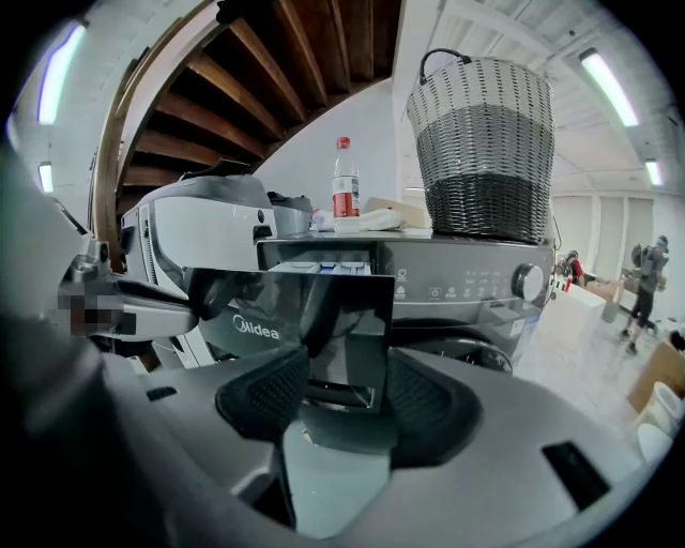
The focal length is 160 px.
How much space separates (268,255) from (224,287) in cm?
16.2

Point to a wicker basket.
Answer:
(488, 149)

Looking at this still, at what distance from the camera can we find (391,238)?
0.699ft

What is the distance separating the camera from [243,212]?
1.588 ft

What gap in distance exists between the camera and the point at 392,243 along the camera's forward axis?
212mm

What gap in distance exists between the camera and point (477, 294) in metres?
0.21

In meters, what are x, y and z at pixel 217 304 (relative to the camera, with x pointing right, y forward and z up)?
(-0.113, 0.118, -0.031)

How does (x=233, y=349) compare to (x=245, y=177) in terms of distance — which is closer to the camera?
(x=233, y=349)

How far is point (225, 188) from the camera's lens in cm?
41.7

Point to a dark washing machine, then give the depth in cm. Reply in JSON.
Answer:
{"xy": [470, 284], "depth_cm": 20.7}

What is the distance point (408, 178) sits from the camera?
3956 mm

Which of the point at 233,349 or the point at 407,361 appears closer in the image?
the point at 407,361

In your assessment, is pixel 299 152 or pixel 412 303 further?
pixel 299 152

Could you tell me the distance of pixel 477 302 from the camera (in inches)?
8.26

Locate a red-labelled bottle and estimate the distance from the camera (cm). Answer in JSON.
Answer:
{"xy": [345, 183], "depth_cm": 32.5}

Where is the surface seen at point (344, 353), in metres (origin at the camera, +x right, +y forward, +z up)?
(-0.002, 0.101, -0.057)

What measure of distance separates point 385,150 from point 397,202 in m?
0.58

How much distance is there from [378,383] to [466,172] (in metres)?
0.41

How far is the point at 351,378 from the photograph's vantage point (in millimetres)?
104

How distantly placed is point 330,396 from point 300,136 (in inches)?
77.46
